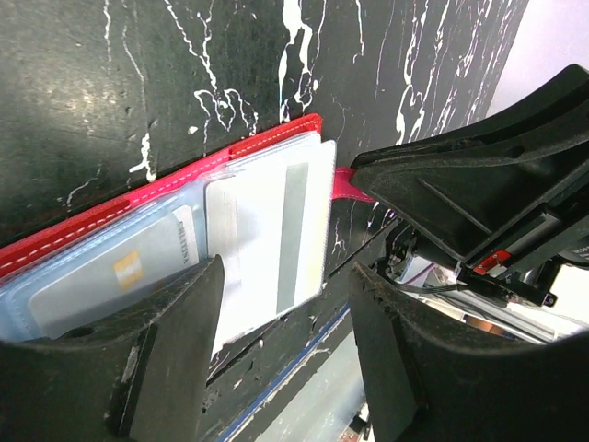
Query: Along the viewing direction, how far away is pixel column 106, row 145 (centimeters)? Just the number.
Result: 9.9
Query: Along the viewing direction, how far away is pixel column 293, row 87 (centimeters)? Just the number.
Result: 15.4
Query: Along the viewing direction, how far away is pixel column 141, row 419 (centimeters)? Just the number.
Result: 7.1
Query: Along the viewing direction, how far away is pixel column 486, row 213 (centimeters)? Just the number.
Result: 19.0
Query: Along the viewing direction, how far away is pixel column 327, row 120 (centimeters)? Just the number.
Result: 18.7
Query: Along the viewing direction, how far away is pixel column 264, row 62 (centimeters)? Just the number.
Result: 13.4
